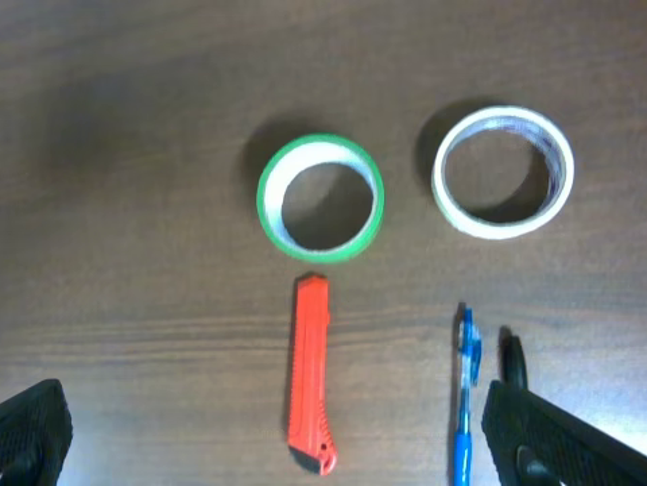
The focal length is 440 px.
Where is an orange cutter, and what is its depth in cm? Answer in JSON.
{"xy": [309, 438], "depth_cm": 33.3}
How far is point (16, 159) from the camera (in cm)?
43.2
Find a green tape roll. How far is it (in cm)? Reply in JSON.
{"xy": [318, 149], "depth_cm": 32.4}
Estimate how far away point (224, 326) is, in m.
0.368
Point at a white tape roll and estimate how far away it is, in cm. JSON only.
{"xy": [516, 120], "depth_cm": 31.2}
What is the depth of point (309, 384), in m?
0.338
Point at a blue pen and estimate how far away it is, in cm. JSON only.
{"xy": [468, 331], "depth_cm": 31.9}
